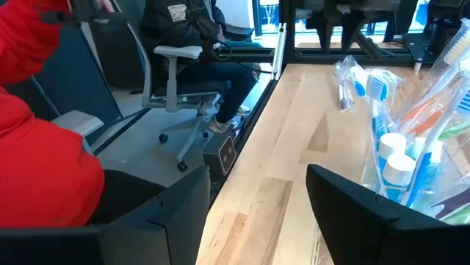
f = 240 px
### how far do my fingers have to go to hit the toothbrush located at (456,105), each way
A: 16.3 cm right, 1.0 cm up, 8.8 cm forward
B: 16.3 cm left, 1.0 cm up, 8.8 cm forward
A

